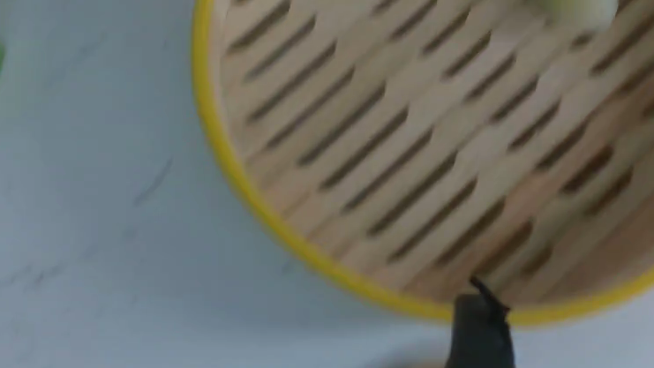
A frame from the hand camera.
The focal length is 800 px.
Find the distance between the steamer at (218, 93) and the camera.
About 0.32 meters.
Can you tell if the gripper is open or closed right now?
It's hard to tell, because only a dark tip that seems to be part of the gripper shows at the bottom edge.
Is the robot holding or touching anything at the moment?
Nothing can be seen in its grip, though the dark tip overlaps the yellow rim in view, and whether they touch isn't clear.
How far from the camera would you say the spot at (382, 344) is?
About 0.35 meters.
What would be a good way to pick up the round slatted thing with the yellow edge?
Grip it gently by its yellow rim and keep it level so that anything on it doesn't slide off.
